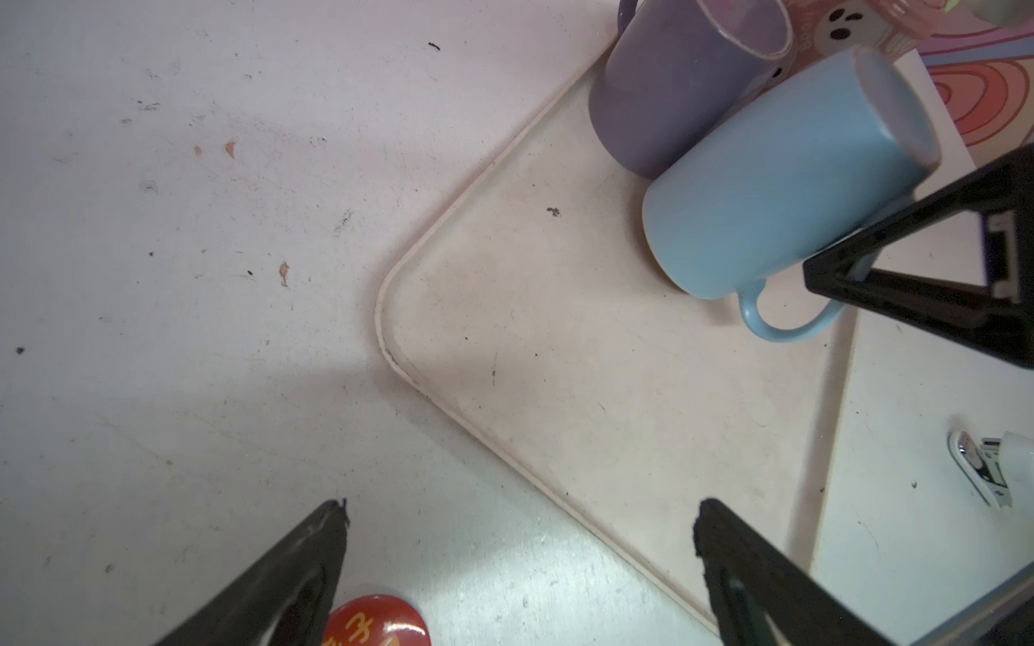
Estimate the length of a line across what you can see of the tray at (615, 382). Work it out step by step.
Real size ~ 27.4 cm
Edges: (470, 185), (817, 521)
Size in the image = sqrt((817 - 470)**2 + (521 - 185)**2) = 483 px
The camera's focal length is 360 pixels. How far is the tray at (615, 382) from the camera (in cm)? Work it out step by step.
Distance = focal length * real size / size in the image = 360 * 27.4 / 483 = 20.4 cm
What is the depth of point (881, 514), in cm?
24.7
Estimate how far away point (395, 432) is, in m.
0.161
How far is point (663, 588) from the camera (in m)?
0.170
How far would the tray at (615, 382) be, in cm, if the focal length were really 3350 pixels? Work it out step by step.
Distance = focal length * real size / size in the image = 3350 * 27.4 / 483 = 190.0 cm
